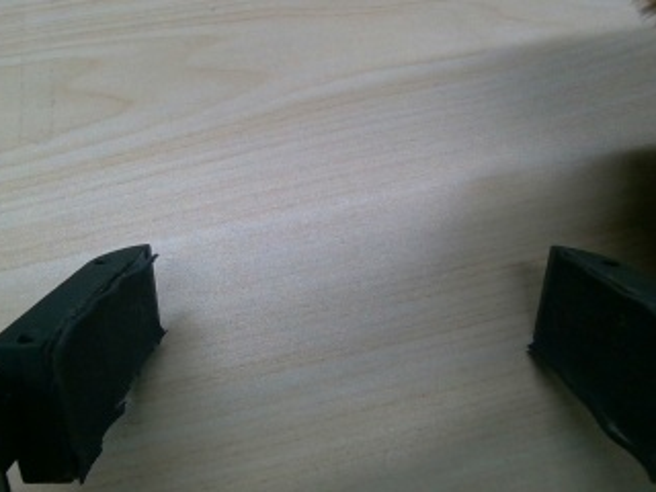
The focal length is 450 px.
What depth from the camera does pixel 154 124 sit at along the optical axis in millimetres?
134

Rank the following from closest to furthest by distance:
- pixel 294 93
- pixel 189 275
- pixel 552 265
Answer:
1. pixel 552 265
2. pixel 189 275
3. pixel 294 93

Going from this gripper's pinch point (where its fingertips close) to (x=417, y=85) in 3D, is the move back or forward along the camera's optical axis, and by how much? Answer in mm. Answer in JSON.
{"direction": "forward", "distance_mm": 31}

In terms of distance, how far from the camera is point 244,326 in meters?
0.11

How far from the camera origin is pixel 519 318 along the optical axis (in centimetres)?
11.4

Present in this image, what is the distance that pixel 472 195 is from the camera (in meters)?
0.13

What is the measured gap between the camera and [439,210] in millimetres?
126

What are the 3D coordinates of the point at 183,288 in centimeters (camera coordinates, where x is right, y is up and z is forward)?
(-3.7, -1.1, 11.3)

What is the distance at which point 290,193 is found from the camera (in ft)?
0.41

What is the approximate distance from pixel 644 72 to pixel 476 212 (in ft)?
0.27

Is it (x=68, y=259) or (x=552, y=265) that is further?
(x=68, y=259)

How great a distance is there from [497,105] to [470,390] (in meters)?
0.09

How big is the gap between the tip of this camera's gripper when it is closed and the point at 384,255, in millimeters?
13

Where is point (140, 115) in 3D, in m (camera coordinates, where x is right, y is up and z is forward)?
(-0.058, 0.040, 0.135)

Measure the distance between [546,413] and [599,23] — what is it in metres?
0.14

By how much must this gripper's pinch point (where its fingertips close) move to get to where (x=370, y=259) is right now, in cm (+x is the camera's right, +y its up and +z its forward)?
(0.7, 0.4, 0.5)

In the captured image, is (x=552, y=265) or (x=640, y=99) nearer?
(x=552, y=265)

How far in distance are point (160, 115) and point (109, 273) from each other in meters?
0.07

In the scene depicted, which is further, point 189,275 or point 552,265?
point 189,275

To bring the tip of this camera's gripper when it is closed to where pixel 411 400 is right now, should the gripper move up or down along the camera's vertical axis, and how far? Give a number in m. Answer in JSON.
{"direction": "down", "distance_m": 0.028}

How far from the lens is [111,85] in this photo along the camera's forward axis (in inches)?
5.55

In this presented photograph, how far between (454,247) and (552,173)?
4.1 cm

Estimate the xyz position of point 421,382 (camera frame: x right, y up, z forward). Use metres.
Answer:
(0.022, -0.032, 0.105)

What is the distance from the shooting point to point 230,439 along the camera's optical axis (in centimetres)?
9.8

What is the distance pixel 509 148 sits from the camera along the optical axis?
0.444ft

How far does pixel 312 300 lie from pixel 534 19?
0.13m

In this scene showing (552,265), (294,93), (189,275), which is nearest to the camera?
(552,265)
